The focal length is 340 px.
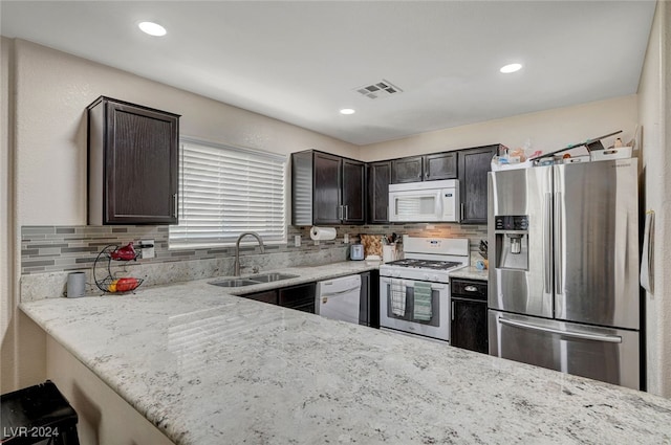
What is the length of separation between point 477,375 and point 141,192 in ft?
7.42

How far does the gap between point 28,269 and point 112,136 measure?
3.12ft

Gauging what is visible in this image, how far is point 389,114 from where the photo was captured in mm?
3445

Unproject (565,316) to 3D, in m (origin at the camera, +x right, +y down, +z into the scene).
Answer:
(1.66, 0.68, 2.42)

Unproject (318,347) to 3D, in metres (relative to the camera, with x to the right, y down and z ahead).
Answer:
(-0.06, 0.47, 1.25)

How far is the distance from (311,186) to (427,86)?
4.99ft

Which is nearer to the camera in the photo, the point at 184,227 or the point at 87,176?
the point at 87,176

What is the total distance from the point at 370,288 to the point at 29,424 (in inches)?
115

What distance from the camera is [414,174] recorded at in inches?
156

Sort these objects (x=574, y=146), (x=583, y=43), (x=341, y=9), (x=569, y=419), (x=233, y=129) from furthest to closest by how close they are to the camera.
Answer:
(x=233, y=129) > (x=574, y=146) > (x=583, y=43) > (x=341, y=9) > (x=569, y=419)

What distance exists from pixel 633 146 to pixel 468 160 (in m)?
1.31

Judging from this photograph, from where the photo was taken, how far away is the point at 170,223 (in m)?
2.44

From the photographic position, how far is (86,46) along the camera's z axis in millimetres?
2113

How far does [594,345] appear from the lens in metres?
2.31

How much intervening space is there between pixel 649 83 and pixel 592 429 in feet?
7.34

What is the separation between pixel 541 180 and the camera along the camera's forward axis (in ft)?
8.36

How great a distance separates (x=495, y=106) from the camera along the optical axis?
125 inches

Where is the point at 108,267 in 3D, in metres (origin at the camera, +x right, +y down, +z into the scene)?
(-1.58, 0.31, 2.34)

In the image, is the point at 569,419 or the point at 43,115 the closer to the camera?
the point at 569,419

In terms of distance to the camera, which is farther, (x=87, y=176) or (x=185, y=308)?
(x=87, y=176)

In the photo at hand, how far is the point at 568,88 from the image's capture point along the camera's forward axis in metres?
2.76

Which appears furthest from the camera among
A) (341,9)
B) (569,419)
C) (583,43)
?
(583,43)

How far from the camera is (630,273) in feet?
7.18
